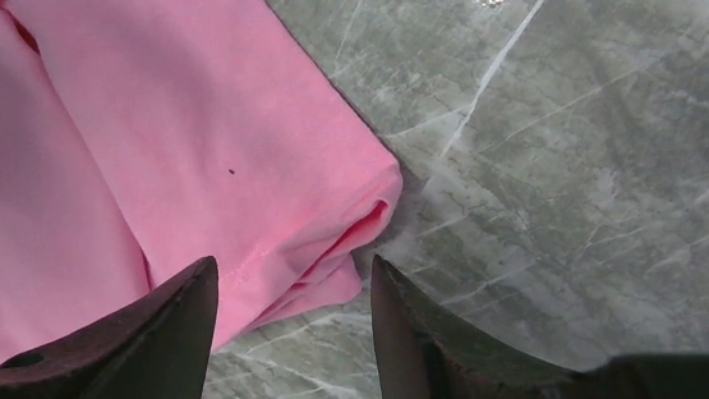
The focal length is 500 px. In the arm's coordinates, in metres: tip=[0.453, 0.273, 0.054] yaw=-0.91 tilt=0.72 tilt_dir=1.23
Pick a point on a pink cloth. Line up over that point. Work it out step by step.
Pink cloth: at (165, 133)
Spot straight below the gripper: (324, 245)
Gap right in the picture ~ -0.059 m
Gap up in the picture ~ 0.035 m
Picture right, in the arm's axes = (cos(yaw), sin(yaw)) = (cos(-0.91), sin(-0.91)) = (0.614, -0.790)
Picture up, in the arm's axes = (-sin(yaw), cos(yaw)) = (0.790, 0.614)
Move = gap right * picture right + gap up * picture up = -0.059 * (0.614, -0.790) + 0.035 * (0.790, 0.614) = (-0.009, 0.068) m
Goal = tip + move = (0.453, 0.273) + (-0.009, 0.068) = (0.444, 0.341) m
Distance to move = sqrt((-0.009)**2 + 0.068**2) = 0.069 m
Lined up to begin with (within 0.02 m)? 0.069 >= 0.02, so no
